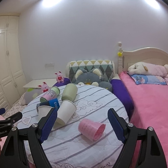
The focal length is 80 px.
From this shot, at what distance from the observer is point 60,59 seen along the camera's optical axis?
52.63 inches

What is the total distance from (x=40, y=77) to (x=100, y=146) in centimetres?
179.8

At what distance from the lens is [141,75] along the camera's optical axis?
0.873 metres

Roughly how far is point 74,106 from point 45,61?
1416 mm

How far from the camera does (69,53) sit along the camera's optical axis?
4.114 feet

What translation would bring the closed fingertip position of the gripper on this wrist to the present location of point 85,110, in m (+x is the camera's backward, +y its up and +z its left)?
(-0.217, -0.074, -0.009)

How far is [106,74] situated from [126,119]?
0.862 metres

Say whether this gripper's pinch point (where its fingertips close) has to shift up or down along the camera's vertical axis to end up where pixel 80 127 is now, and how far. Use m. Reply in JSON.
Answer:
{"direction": "down", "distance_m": 0.087}

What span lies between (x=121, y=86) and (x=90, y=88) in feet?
1.492

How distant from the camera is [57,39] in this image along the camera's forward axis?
1.175 m

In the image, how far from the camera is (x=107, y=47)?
109.6 centimetres

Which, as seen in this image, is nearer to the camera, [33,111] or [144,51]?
[33,111]

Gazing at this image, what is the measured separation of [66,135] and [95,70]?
899 millimetres

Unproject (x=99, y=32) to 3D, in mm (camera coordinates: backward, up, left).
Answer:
(-1015, 785, -239)

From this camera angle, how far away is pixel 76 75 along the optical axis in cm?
109.5

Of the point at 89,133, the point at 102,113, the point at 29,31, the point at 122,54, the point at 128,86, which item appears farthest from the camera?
the point at 29,31

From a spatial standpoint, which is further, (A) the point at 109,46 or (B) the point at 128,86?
(A) the point at 109,46

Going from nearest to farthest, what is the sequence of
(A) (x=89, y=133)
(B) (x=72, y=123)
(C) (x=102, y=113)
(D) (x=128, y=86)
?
1. (A) (x=89, y=133)
2. (B) (x=72, y=123)
3. (C) (x=102, y=113)
4. (D) (x=128, y=86)

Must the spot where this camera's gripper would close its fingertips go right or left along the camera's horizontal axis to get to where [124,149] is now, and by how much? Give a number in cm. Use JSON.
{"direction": "right", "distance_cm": 3.4}

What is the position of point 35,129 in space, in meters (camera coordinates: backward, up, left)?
(-0.060, -0.046, 0.050)

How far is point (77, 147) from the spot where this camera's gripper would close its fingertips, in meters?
0.157

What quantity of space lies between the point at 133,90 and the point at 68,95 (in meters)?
0.675

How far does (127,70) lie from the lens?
1076 millimetres

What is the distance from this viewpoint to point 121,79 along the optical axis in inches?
40.49

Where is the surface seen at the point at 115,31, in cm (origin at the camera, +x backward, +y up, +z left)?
(-95.5, 79.9, -47.5)

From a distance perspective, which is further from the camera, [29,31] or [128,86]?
[29,31]

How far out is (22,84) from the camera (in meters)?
1.594
